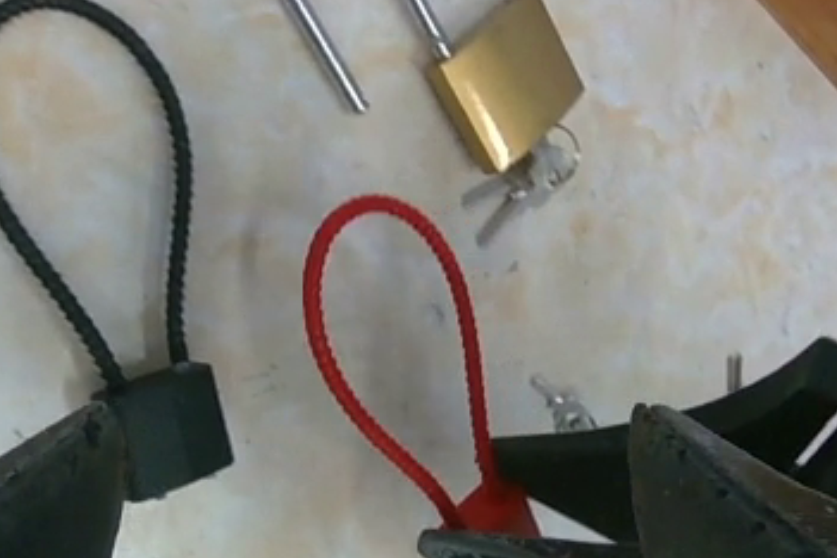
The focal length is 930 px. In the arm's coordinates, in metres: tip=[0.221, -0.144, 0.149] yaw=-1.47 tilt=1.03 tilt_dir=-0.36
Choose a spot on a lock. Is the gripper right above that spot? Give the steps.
Lock: pixel (172, 418)
Where the gripper would land: (103, 384)
Error right in the picture ≈ 0.017 m
Error up in the picture ≈ -0.010 m
Picture right, in the arm's axes = (cos(yaw), sin(yaw)) = (cos(-1.47), sin(-1.47)) = (0.101, -0.995)
Picture up, in the arm's axes = (-sin(yaw), cos(yaw)) = (0.995, 0.101)
Move = error right × picture right + error up × picture up = 0.017 × (0.101, -0.995) + (-0.010) × (0.995, 0.101) = (-0.008, -0.018) m
Target = tip + move = (0.221, -0.144) + (-0.008, -0.018) = (0.213, -0.162) m
Length of the move = √((-0.008)² + (-0.018)²) = 0.01970 m
Lined up (within 0.02 m)? 0.01970 < 0.02, so yes
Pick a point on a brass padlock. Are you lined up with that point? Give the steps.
Brass padlock: pixel (506, 84)
Where the gripper would land: (103, 384)
Error right in the picture ≈ 0.142 m
Error up in the picture ≈ 0.099 m
Picture right, in the arm's axes = (cos(yaw), sin(yaw)) = (cos(-1.47), sin(-1.47)) = (0.101, -0.995)
Picture up, in the arm's axes = (-sin(yaw), cos(yaw)) = (0.995, 0.101)
Move = error right × picture right + error up × picture up = 0.142 × (0.101, -0.995) + 0.099 × (0.995, 0.101) = (0.113, -0.131) m
Target = tip + move = (0.221, -0.144) + (0.113, -0.131) = (0.334, -0.275) m
Length of the move = √(0.113² + (-0.131)²) = 0.173 m
Lined up (within 0.02 m)? 0.173 ≥ 0.02, so no
